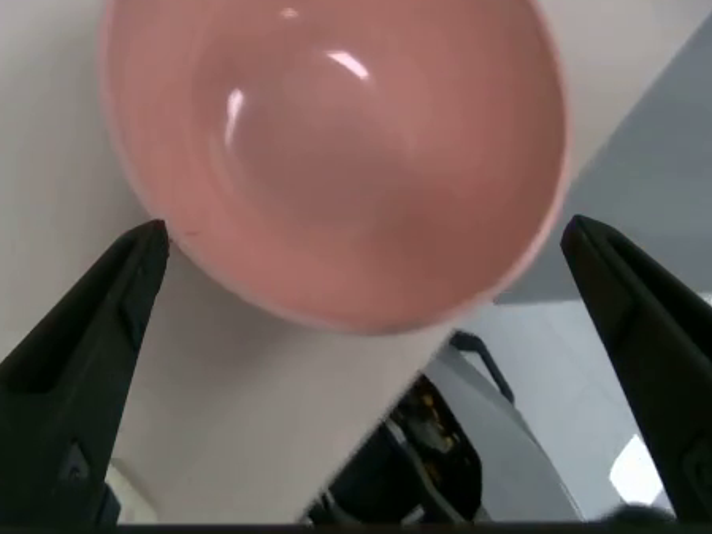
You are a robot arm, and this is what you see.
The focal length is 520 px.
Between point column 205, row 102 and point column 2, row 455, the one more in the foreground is point column 2, row 455.
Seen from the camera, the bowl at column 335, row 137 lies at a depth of 23 centimetres.
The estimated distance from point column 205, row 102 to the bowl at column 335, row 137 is 6 centimetres.
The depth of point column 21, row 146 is 20 centimetres.
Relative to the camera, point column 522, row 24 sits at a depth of 18 centimetres.
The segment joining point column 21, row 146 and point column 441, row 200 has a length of 17 centimetres.
